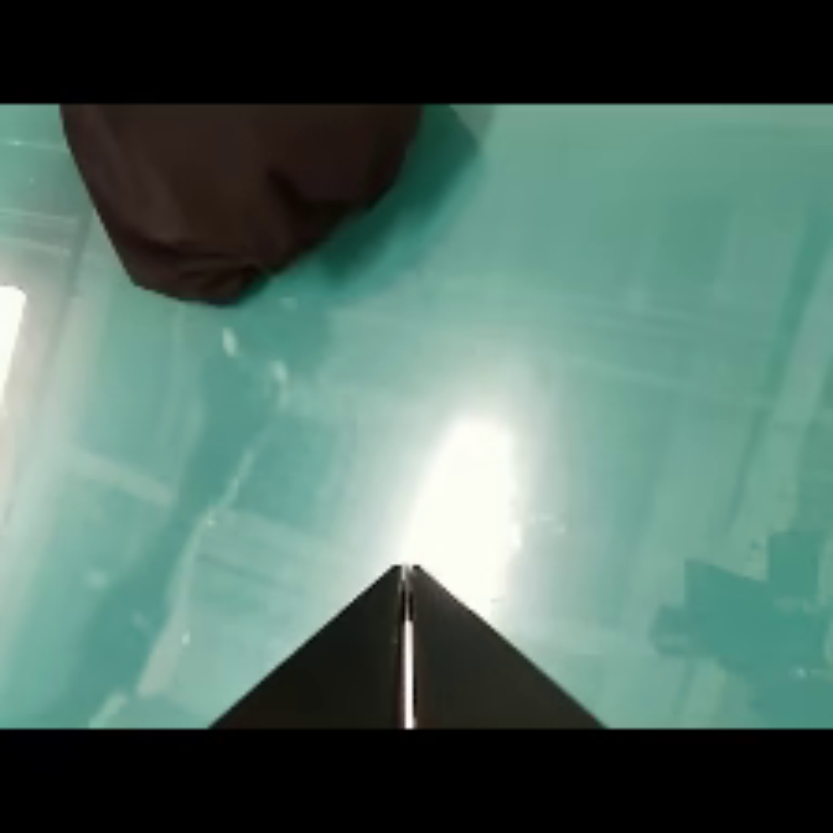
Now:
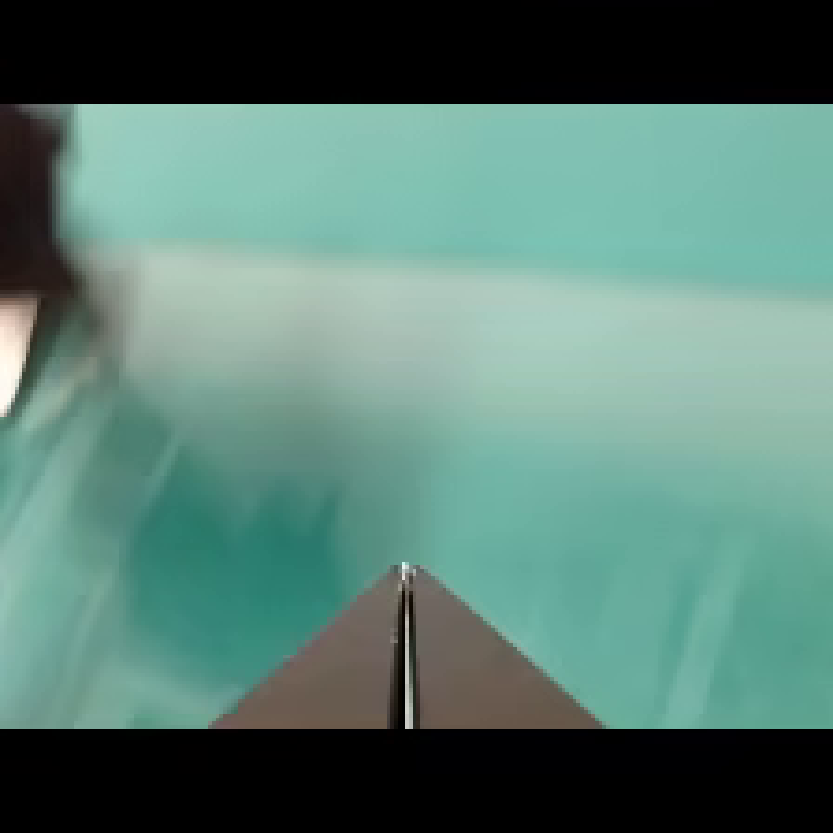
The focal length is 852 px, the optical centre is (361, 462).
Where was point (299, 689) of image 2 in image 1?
on the gripper
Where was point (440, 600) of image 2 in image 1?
on the gripper
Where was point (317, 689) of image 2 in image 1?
on the gripper
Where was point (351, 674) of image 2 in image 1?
on the gripper
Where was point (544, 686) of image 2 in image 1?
on the gripper
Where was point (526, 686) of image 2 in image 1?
on the gripper
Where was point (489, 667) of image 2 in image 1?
on the gripper
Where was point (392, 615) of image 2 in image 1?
on the gripper
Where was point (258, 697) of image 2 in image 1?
on the gripper
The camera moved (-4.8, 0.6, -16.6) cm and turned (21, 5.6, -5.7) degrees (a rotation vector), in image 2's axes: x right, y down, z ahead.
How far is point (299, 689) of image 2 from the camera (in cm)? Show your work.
Match in image 1: it moves with the camera, so can't triangulate
Estimated depth ≈ 11.3 cm
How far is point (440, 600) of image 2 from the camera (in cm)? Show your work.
Match in image 1: it moves with the camera, so can't triangulate
Estimated depth ≈ 14.8 cm
